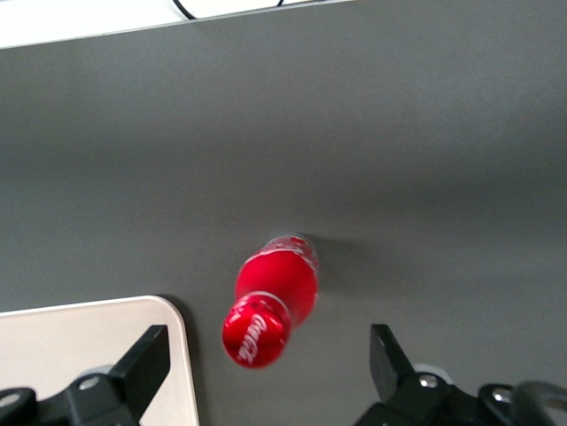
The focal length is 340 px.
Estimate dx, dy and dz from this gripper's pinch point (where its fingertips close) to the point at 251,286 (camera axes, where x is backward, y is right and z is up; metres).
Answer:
(-0.007, -0.007, 0.019)

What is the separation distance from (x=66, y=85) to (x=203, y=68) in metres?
0.134

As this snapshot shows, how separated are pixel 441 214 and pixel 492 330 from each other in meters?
0.115

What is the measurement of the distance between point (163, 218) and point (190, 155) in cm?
6.4

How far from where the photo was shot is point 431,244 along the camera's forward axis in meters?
0.306

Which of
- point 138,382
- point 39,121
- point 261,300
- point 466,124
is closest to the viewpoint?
point 138,382

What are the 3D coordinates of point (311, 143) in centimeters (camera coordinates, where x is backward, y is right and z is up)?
(-30.9, 2.2, 6.3)

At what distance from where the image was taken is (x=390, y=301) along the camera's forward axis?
0.310 meters

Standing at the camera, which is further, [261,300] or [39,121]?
[39,121]

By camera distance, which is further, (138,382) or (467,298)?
(467,298)

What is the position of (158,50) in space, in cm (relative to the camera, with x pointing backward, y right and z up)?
(-31.3, -12.0, 15.1)

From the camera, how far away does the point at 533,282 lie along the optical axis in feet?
0.988

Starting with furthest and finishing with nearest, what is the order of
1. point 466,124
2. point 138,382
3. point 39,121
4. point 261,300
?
point 39,121, point 466,124, point 261,300, point 138,382

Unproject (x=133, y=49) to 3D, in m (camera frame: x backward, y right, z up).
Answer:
(-0.314, -0.143, 0.152)

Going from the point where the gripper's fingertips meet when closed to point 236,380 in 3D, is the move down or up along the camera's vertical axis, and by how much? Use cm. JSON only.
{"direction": "down", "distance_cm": 10.5}

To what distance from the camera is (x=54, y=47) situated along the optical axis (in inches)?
12.54

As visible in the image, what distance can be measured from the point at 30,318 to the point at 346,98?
0.371 metres

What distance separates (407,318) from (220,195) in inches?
8.07

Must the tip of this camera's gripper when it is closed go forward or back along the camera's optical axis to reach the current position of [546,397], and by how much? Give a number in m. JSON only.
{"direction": "back", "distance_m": 0.067}

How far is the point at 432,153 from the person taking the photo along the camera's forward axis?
30.3 centimetres

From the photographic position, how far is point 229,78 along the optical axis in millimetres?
311

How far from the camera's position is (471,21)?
294mm

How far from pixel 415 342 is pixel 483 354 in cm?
6.2

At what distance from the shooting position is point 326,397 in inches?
12.46

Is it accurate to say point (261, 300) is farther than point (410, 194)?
No

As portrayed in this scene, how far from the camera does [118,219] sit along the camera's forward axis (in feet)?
1.062

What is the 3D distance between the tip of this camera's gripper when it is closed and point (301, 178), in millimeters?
179
